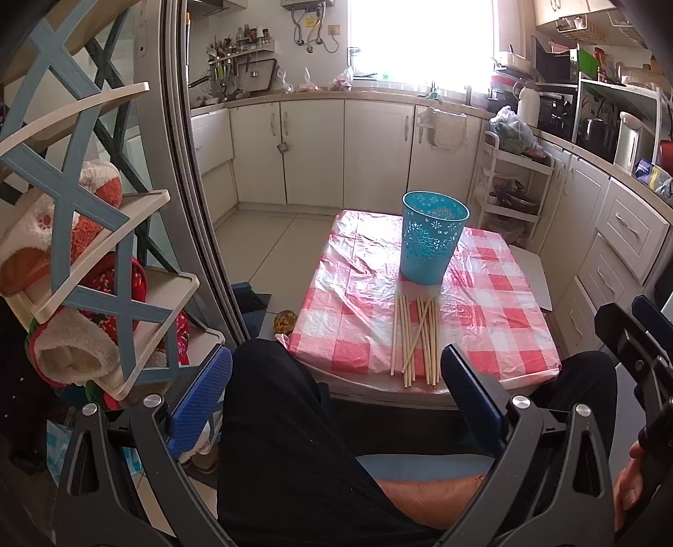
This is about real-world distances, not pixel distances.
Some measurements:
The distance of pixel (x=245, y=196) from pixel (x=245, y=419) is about 165cm.
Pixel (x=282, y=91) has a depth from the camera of 130cm.
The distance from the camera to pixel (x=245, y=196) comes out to 165cm.
